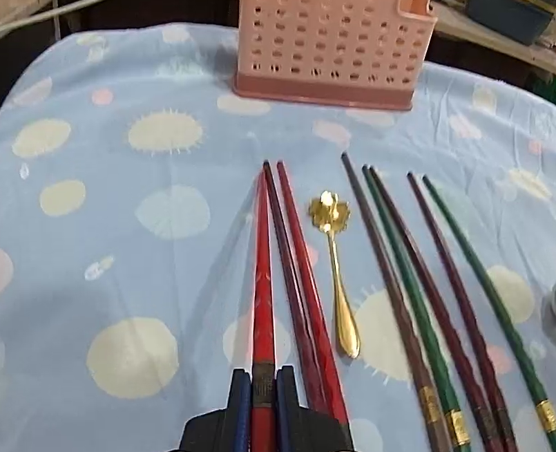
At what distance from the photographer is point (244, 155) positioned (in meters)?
0.326

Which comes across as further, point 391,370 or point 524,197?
point 524,197

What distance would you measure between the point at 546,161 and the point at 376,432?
0.370 metres

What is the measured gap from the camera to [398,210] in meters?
0.308

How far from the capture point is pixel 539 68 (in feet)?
2.773

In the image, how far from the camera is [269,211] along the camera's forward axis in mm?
286

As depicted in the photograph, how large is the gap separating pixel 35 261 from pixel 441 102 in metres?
0.437

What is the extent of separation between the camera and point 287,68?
387 mm

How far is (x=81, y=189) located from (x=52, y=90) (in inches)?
6.28

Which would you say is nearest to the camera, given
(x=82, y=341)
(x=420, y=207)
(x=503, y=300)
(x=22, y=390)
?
(x=22, y=390)

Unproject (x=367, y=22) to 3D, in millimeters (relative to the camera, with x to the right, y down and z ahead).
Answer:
(83, -190, 357)

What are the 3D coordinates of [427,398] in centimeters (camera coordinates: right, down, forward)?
(7.9, 8.8, 19.8)

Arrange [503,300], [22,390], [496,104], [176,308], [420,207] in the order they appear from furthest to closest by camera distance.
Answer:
[496,104]
[420,207]
[503,300]
[176,308]
[22,390]

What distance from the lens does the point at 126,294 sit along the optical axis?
0.222 m

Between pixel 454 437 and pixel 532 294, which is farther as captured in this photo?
pixel 532 294

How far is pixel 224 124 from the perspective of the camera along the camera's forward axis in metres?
0.355

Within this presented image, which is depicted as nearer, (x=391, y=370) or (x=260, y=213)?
(x=391, y=370)

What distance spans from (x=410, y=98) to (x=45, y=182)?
1.180 feet

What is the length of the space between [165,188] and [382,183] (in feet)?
0.540

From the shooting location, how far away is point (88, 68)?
0.384 metres

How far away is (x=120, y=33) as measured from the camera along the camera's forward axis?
1.422 ft

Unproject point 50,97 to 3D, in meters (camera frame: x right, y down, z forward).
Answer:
(-0.217, -0.130, 0.355)

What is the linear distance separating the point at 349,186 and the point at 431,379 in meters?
0.158
